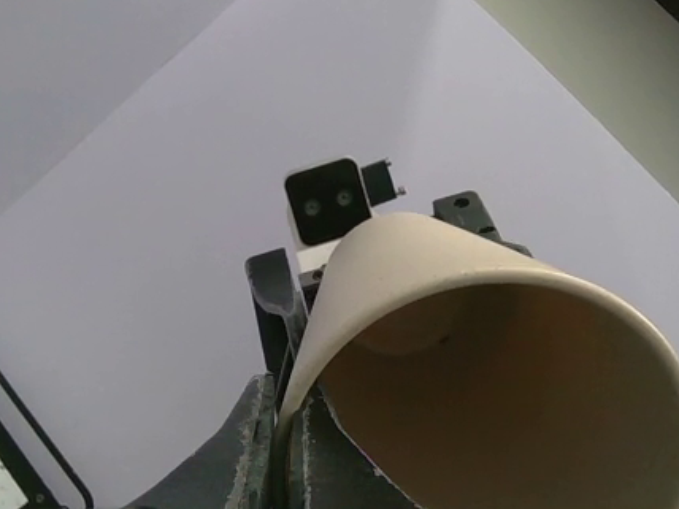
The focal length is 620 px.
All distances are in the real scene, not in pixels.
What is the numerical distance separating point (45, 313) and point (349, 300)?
36.58 inches

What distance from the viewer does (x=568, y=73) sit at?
2.096 metres

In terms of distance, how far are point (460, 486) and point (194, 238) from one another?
79.1 centimetres

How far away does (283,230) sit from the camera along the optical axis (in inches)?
35.37

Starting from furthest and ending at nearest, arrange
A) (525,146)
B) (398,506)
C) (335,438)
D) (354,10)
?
(354,10), (525,146), (335,438), (398,506)

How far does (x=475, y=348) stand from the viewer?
8.66 inches

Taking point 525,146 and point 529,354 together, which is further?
point 525,146

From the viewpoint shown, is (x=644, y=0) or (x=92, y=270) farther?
(x=644, y=0)

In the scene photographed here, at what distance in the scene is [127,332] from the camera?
91.6cm

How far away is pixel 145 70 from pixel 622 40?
1.770m

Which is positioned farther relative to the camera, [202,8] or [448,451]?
[202,8]

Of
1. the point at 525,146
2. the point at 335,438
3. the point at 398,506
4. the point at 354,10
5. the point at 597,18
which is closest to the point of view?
the point at 398,506

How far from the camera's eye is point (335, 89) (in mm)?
912

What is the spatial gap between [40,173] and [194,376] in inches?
15.83

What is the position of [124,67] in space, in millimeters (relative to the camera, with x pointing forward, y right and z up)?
(904, -314, 272)

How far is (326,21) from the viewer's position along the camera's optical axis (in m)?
0.927

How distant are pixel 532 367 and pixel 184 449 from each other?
0.792 m

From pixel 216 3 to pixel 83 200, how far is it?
0.362 meters

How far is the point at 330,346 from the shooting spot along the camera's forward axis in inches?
4.62

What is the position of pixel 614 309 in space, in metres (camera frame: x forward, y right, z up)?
(0.121, 0.054, -0.011)

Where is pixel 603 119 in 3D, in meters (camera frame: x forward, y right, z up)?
(2.061, 0.867, 0.441)

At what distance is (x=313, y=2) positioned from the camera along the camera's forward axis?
934mm

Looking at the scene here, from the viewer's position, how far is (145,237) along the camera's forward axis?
0.931m
